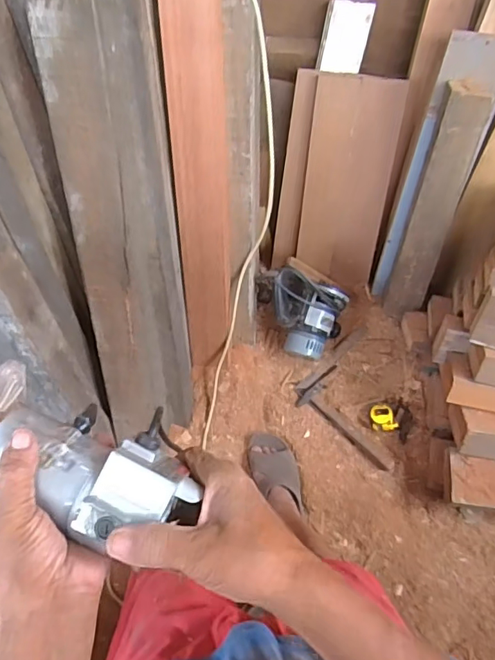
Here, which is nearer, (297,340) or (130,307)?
(130,307)

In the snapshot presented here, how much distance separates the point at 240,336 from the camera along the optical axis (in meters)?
1.391

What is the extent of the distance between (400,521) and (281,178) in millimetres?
941

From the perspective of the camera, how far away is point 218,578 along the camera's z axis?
0.318 metres

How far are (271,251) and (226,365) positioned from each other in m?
0.382

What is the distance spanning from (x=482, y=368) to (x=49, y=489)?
0.993 meters

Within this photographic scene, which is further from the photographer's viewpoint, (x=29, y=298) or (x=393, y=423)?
(x=393, y=423)

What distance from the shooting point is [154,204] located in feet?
3.339

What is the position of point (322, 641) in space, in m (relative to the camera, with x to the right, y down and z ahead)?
(0.048, 0.201, 0.324)

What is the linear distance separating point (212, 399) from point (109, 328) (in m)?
0.401

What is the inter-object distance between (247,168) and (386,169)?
415 mm

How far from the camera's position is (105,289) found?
3.364 ft

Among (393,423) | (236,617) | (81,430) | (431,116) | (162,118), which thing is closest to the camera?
(81,430)

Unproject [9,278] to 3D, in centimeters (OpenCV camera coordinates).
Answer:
(-39.7, -8.5, 83.7)

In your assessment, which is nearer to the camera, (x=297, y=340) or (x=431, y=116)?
(x=431, y=116)

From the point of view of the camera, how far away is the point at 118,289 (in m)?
1.021

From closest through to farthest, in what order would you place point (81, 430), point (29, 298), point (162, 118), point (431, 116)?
point (81, 430) < point (29, 298) < point (162, 118) < point (431, 116)

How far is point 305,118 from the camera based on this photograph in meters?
1.287

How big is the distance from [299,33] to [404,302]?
75.0cm

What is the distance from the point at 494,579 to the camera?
1.162 meters

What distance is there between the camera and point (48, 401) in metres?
1.035

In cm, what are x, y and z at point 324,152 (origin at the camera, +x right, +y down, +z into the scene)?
(20.5, -46.9, 132.9)

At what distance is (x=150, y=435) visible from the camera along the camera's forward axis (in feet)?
1.221
